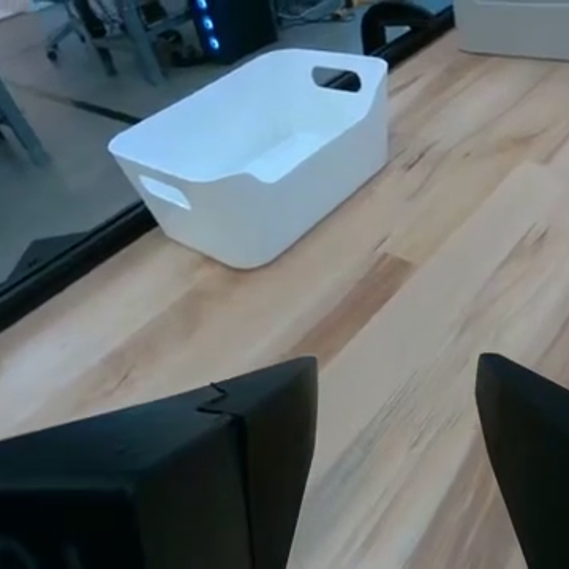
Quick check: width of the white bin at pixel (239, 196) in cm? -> 20.6
